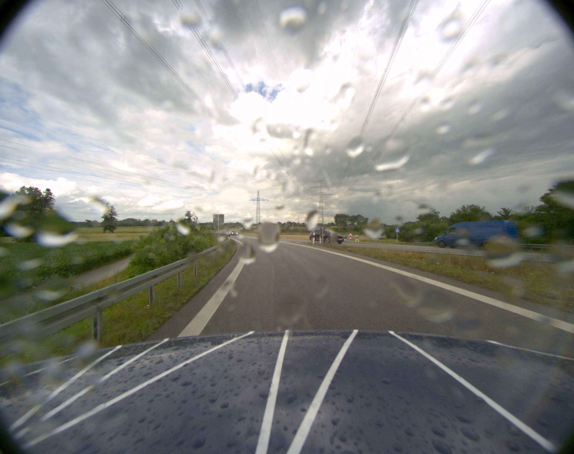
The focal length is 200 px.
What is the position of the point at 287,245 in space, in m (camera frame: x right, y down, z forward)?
(-0.07, 1.49, 18.70)

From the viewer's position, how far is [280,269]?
8.00 metres

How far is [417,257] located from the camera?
997 cm

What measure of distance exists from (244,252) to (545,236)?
35.1m

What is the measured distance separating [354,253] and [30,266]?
32.8 m

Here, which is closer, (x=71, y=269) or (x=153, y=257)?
(x=153, y=257)

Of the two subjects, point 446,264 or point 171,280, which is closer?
point 171,280

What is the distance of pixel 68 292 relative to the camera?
45.2ft

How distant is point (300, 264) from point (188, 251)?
714 cm

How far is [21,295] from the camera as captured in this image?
54.4 feet

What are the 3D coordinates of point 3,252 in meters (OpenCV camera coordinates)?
(-46.07, 3.75, 32.65)

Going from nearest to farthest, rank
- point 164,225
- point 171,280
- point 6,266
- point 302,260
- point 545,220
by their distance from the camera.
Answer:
point 171,280 < point 302,260 < point 164,225 < point 6,266 < point 545,220

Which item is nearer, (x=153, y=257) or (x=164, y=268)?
(x=153, y=257)

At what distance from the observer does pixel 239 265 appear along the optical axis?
9.27 metres

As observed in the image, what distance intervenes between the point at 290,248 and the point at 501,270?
37.5 feet

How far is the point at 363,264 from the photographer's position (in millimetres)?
8163

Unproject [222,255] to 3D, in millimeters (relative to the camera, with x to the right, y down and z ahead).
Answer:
(-3886, 1539, 11927)

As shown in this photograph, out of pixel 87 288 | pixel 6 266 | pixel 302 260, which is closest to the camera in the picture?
pixel 302 260

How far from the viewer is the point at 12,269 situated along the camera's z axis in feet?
64.8

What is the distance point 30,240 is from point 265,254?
269 ft

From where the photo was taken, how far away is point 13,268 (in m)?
20.8

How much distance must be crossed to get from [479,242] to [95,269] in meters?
42.4

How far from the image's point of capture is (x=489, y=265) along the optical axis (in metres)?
8.30
